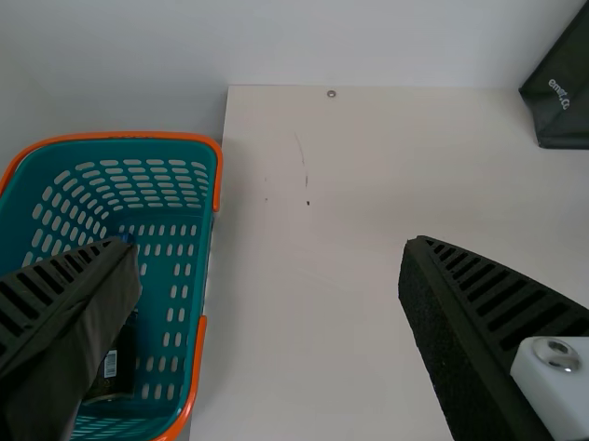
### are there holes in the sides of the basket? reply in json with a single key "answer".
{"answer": "yes"}

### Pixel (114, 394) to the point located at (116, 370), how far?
1.1 inches.

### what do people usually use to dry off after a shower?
a towel

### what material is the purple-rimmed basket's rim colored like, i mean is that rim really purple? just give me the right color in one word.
orange

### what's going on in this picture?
two dark ridged gripper fingers are held over a mostly bare white surface, with a plastic basket on the left and a dark item in the top right corner.

